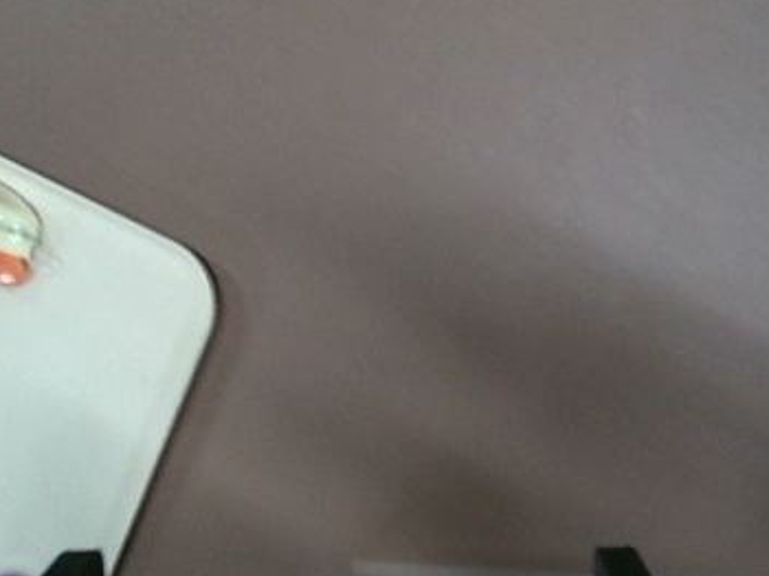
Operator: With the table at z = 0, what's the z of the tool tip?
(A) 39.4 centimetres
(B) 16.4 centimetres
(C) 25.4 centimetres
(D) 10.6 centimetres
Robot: (C)
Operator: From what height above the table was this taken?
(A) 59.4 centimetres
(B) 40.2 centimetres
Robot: (B)
